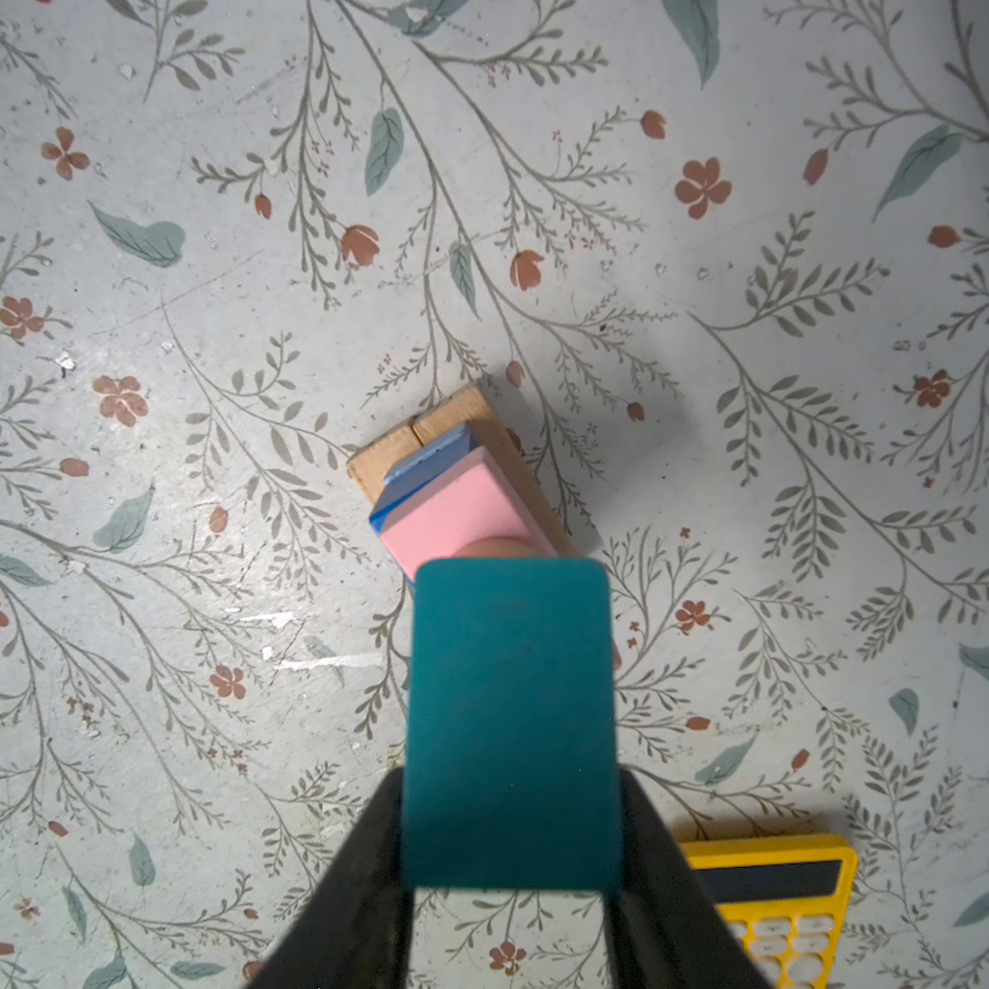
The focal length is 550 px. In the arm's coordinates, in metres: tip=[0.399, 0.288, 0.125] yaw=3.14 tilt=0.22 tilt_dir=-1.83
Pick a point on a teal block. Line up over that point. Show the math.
Teal block: at (512, 719)
Where the gripper would land: (488, 546)
Error right in the picture ≈ 0.001 m
Error up in the picture ≈ 0.023 m (measured in the arm's xy plane; from this camera angle, the point appears below the landing spot)
Picture right, in the arm's axes = (cos(yaw), sin(yaw)) = (cos(3.14), sin(3.14)) = (-1.000, 0.002)
Picture up, in the arm's axes = (-sin(yaw), cos(yaw)) = (-0.002, -1.000)
Move = error right · picture right + error up · picture up = 0.001 · (-1.000, 0.002) + 0.023 · (-0.002, -1.000) = (-0.001, -0.023) m
Goal = tip + move = (0.399, 0.288) + (-0.001, -0.023) = (0.398, 0.265) m
Distance to move = √((-0.001)² + (-0.023)²) = 0.023 m
Lined up before the move (within 0.02 m)? 0.023 ≥ 0.02, so no
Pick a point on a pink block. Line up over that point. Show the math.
Pink block: at (460, 513)
Where the gripper would land: (488, 546)
Error right in the picture ≈ -0.007 m
Error up in the picture ≈ 0.036 m
Picture right, in the arm's axes = (cos(yaw), sin(yaw)) = (cos(3.14), sin(3.14)) = (-1.000, 0.002)
Picture up, in the arm's axes = (-sin(yaw), cos(yaw)) = (-0.002, -1.000)
Move = error right · picture right + error up · picture up = -0.007 · (-1.000, 0.002) + 0.036 · (-0.002, -1.000) = (0.007, -0.036) m
Goal = tip + move = (0.399, 0.288) + (0.007, -0.036) = (0.406, 0.252) m
Distance to move = √(0.007² + (-0.036)²) = 0.037 m
Lined up before the move (within 0.02 m)? 0.037 ≥ 0.02, so no
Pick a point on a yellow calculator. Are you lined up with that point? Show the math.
Yellow calculator: at (775, 899)
Where the gripper would land: (488, 546)
Error right in the picture ≈ 0.122 m
Error up in the picture ≈ -0.149 m
Picture right, in the arm's axes = (cos(yaw), sin(yaw)) = (cos(3.14), sin(3.14)) = (-1.000, 0.002)
Picture up, in the arm's axes = (-sin(yaw), cos(yaw)) = (-0.002, -1.000)
Move = error right · picture right + error up · picture up = 0.122 · (-1.000, 0.002) + (-0.149) · (-0.002, -1.000) = (-0.122, 0.149) m
Goal = tip + move = (0.399, 0.288) + (-0.122, 0.149) = (0.277, 0.437) m
Distance to move = √((-0.122)² + 0.149²) = 0.193 m
Lined up (within 0.02 m)? 0.193 ≥ 0.02, so no
